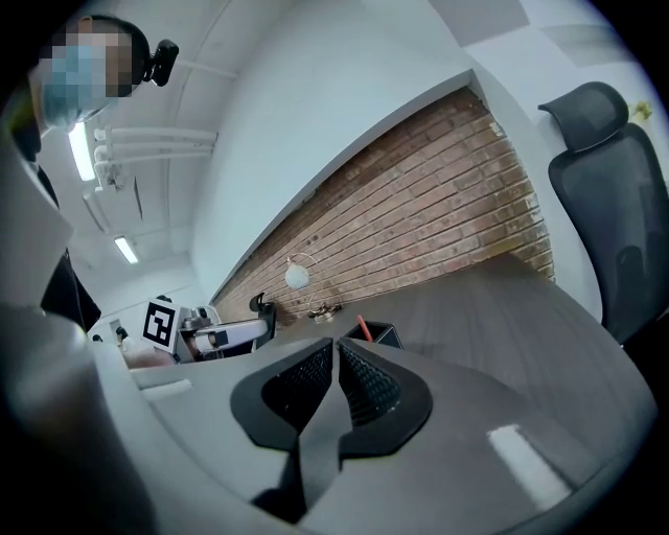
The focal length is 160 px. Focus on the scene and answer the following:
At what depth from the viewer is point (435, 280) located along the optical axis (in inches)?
23.21

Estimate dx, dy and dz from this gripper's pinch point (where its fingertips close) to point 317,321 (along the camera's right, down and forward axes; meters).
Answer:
(-0.095, 0.271, 0.735)

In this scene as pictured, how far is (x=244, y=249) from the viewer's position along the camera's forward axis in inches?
50.17

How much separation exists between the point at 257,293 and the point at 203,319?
4.877ft

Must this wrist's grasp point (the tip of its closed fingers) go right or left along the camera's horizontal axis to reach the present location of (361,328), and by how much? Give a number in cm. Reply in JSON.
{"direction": "right", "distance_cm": 5.8}

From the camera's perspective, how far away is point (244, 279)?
5.464ft

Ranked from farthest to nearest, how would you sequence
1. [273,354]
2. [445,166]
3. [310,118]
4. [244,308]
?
1. [244,308]
2. [310,118]
3. [445,166]
4. [273,354]

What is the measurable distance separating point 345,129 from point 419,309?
2.520 ft

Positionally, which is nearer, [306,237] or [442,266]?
[442,266]

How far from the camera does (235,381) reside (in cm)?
5.2

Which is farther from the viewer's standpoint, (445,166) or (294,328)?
(294,328)

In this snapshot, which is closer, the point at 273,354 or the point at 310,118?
the point at 273,354

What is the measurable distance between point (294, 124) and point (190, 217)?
291.2cm

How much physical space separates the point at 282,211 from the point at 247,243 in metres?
0.55

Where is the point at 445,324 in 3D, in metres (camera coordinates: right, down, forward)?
(0.288, 0.161, 0.349)

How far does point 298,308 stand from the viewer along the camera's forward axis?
1.21 meters

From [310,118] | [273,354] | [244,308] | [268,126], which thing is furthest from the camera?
[244,308]

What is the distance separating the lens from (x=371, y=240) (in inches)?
29.18

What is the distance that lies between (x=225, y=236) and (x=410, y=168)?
5.675 feet

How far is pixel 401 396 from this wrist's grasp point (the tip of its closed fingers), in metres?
0.07

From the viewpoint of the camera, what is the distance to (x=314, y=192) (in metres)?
0.86

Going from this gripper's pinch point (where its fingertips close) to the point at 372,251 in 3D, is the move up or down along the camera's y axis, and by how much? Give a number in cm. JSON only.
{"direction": "up", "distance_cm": 11.0}

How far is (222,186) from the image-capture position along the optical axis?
128.0 cm

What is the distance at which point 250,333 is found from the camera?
203mm

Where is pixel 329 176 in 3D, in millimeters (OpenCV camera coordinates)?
(-31, -464, 779)

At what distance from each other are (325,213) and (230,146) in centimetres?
118.4

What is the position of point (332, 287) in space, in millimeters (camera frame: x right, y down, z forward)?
(-17, 152, 951)
